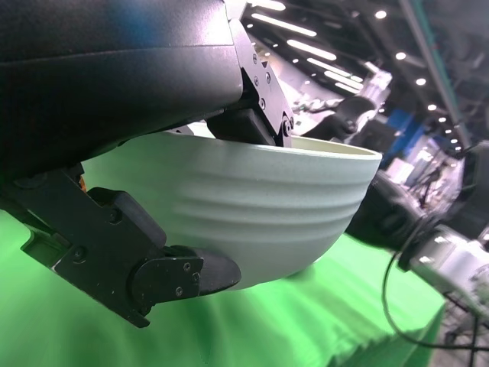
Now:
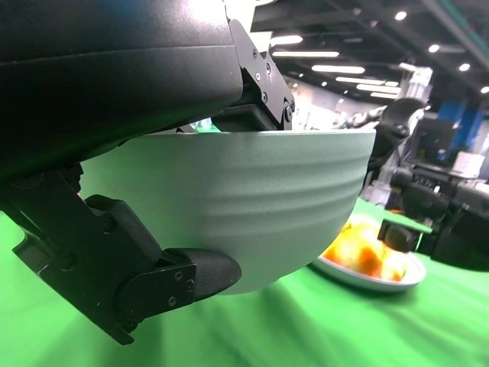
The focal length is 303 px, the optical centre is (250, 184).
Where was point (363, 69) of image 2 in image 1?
[334, 57]
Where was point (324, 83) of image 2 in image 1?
[295, 60]
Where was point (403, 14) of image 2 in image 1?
[383, 13]
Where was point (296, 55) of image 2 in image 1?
[274, 23]
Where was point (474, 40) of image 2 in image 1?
[435, 59]
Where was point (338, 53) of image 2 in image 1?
[315, 34]
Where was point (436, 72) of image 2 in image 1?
[397, 79]
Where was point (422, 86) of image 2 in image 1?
[379, 90]
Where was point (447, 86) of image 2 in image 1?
[402, 95]
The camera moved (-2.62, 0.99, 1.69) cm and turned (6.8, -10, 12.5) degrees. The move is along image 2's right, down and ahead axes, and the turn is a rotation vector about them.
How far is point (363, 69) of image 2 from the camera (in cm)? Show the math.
Same point in image 1: (334, 57)
Lens distortion: small
With the camera's turn undone = (334, 57) rotated by (-6.8, 10, -12.5) degrees = (362, 71)
Shift in y = 71 - 69 = 2 px, too small to triangulate
Depth by eye: about 545.1 cm
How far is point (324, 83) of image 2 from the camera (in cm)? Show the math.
Same point in image 1: (295, 60)
Lens distortion: small
With the camera's turn undone = (295, 60) rotated by (-6.8, 10, -12.5) degrees = (323, 84)
Shift in x = 323 - 324 = -1 px, too small to triangulate
Depth by eye: about 565.3 cm
